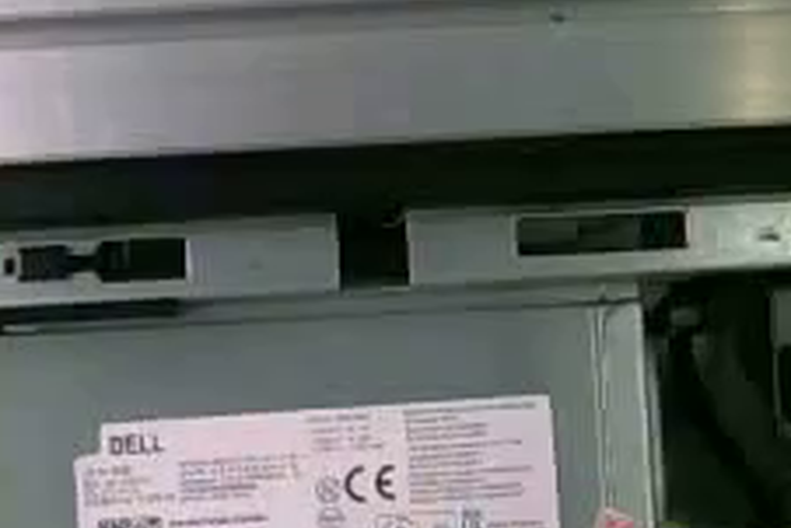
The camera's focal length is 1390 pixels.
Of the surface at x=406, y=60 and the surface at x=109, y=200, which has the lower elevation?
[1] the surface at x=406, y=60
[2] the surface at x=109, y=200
[1] the surface at x=406, y=60
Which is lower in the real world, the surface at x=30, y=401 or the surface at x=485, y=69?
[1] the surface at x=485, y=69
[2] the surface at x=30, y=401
[1] the surface at x=485, y=69
